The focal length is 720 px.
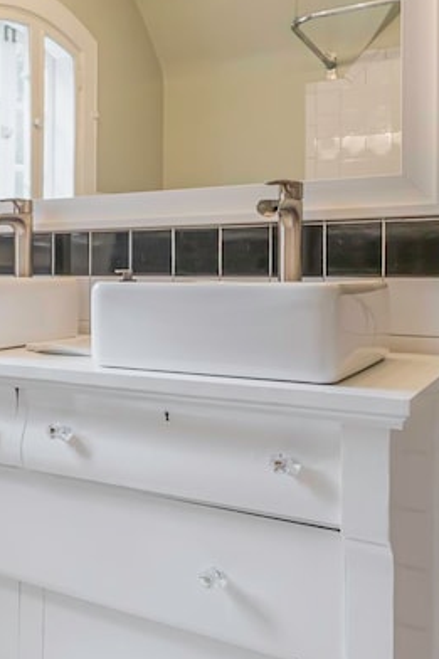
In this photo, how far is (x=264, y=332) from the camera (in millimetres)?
992

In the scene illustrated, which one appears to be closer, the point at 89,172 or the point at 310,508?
the point at 310,508

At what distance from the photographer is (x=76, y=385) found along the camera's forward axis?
1072 millimetres

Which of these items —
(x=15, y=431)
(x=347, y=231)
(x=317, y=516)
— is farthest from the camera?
(x=347, y=231)

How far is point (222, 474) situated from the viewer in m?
1.01

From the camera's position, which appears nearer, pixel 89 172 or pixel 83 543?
pixel 83 543

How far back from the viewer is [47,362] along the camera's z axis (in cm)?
114

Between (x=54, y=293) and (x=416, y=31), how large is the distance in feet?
2.81

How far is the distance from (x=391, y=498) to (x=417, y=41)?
852mm

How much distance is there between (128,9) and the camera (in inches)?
62.1

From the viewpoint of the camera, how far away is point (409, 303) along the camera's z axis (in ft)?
4.61

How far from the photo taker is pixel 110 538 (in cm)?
110

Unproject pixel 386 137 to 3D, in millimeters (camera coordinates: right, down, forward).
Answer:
(304, -369, 1396)

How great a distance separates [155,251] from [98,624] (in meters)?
0.77

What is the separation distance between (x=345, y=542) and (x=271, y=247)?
2.27 feet

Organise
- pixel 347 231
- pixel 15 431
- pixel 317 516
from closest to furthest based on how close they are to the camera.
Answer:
pixel 317 516, pixel 15 431, pixel 347 231

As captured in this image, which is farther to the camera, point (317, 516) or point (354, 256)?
point (354, 256)

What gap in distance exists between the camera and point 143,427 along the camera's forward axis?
1053 mm

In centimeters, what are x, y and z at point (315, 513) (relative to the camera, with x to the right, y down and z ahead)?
(11, 23, 97)

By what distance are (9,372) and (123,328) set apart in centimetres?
20

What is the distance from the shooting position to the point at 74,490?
3.70 ft

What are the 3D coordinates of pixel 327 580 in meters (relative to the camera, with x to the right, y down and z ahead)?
(0.13, 0.31, 0.98)

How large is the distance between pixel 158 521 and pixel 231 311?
0.33 m
